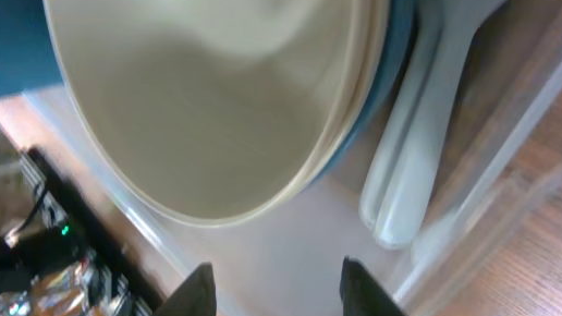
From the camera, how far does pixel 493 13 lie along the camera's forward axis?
0.463ft

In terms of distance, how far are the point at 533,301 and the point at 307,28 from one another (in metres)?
0.162

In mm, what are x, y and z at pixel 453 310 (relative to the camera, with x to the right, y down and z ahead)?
(90, 79, 188)

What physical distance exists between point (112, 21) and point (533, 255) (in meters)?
0.235

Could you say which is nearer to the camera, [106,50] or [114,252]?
[106,50]

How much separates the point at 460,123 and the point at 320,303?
15.6 cm

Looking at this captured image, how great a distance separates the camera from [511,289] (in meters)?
0.167

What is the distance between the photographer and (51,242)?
1.484 ft

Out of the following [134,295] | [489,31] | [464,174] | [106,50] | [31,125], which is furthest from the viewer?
[31,125]

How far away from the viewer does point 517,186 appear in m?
0.154

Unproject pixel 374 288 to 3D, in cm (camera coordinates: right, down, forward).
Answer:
(2.0, 2.8, 7.8)

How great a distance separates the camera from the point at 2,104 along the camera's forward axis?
628mm

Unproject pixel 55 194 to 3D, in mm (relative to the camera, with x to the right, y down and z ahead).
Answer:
(-333, 54, 506)

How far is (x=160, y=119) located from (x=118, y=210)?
28.2 centimetres

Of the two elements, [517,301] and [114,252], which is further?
[114,252]

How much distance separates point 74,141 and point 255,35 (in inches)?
14.63

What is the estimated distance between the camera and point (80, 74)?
0.180m

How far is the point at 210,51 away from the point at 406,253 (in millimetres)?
159

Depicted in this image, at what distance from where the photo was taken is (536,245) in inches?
6.14

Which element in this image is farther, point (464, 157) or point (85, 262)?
point (85, 262)

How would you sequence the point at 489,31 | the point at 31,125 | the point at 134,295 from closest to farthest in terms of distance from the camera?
1. the point at 489,31
2. the point at 134,295
3. the point at 31,125

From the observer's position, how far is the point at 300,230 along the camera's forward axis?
9.50 inches

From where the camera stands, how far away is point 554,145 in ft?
0.465
